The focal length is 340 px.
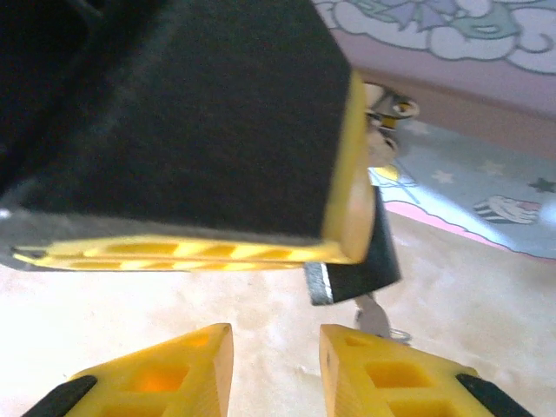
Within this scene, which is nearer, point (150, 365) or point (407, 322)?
point (150, 365)

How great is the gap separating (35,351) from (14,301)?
0.081 feet

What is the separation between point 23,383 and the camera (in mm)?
132

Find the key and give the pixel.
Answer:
[373,317]

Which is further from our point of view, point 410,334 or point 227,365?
point 410,334

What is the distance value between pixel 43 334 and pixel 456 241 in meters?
0.18

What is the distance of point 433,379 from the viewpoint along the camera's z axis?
2.50 inches

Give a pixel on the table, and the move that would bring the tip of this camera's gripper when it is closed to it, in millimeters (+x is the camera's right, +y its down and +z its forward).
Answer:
(131, 304), offset (-63, 4, 47)

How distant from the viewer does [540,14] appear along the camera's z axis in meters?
0.09

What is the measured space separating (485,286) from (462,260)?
0.51 inches

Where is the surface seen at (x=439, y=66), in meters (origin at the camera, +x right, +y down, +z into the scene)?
(0.042, -0.038, 0.090)

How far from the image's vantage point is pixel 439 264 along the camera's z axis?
0.459ft

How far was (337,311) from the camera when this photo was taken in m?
0.14

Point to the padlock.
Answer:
(356, 270)

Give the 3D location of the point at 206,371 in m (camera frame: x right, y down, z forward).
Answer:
(-0.014, 0.032, 0.066)

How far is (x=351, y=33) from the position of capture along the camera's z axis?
0.09 meters

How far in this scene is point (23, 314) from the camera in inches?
5.59

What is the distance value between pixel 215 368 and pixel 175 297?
7.9 cm

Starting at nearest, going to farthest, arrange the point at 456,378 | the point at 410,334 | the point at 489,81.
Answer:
1. the point at 456,378
2. the point at 489,81
3. the point at 410,334

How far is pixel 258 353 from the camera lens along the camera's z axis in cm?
13.1
